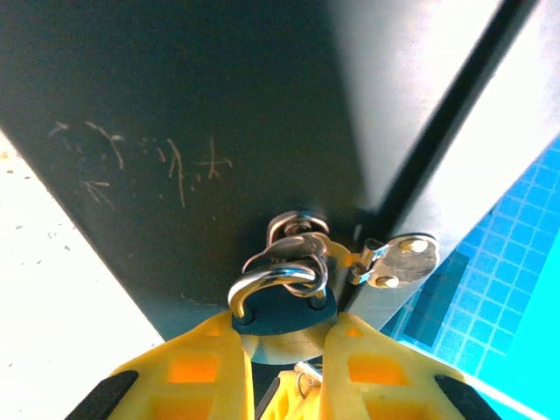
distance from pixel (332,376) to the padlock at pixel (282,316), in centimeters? 2.0 centimeters.
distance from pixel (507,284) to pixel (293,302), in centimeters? 65.4 centimeters.
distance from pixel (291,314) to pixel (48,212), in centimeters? 10.5 centimeters.
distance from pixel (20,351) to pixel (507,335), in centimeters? 67.7 centimeters.
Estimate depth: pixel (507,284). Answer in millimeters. 590 millimeters.
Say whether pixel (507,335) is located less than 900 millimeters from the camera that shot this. Yep.
